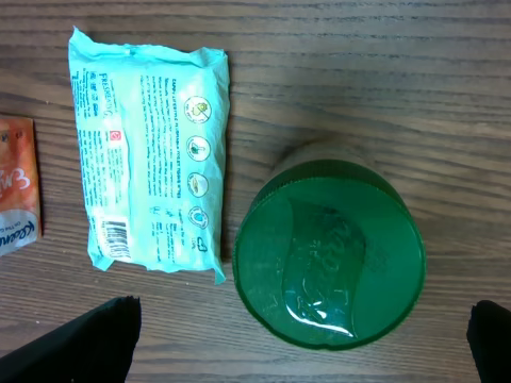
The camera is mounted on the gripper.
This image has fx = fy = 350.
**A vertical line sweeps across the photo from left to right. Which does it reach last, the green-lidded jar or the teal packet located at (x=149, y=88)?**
the green-lidded jar

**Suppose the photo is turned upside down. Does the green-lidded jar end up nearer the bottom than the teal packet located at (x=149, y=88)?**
no

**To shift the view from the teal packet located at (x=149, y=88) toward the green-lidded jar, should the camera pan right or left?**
right

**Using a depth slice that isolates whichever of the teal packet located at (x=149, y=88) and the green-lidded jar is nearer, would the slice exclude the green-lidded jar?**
no

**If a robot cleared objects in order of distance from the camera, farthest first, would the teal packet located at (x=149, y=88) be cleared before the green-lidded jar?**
yes

